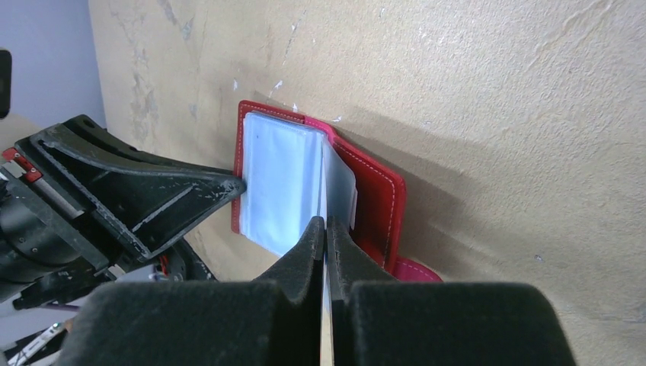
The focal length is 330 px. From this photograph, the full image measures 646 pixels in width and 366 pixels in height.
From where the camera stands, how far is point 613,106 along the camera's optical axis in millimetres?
103

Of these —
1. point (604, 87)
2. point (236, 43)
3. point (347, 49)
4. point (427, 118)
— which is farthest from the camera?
point (236, 43)

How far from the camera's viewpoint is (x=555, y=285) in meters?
0.127

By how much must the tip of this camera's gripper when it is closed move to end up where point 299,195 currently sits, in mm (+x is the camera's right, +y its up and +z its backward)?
(-17, 11, -56)

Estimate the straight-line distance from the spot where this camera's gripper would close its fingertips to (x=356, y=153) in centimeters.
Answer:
4.4

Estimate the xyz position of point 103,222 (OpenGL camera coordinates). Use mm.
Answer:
(-145, -21, -210)

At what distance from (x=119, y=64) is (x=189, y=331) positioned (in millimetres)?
523

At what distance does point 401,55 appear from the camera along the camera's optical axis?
149 millimetres

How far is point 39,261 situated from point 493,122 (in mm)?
277

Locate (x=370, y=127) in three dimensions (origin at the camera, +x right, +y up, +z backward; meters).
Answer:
(0.021, 0.032, -0.172)

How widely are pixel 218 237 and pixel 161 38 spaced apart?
0.681ft

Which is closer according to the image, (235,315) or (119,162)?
(235,315)

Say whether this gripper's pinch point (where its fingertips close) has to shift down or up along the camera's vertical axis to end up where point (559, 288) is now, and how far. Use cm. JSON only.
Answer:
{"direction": "down", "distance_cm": 2.3}

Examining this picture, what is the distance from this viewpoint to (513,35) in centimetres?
11.7

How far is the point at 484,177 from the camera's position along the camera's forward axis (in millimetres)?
137

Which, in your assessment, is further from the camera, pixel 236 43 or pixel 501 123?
pixel 236 43

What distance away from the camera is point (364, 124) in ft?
0.571

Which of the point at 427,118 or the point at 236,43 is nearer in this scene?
the point at 427,118

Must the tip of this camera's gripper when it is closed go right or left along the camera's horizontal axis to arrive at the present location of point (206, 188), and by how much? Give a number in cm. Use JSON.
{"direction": "left", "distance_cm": 8.5}

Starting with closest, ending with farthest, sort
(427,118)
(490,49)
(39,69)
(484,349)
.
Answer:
(484,349)
(490,49)
(427,118)
(39,69)

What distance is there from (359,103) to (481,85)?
0.205 ft

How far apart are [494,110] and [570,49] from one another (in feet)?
0.097

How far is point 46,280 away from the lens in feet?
1.151

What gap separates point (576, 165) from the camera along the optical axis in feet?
0.371

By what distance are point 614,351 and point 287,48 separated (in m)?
0.210

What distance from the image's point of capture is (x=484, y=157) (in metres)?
0.135

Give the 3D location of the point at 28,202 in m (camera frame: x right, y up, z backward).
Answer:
(-0.173, -0.008, -0.188)
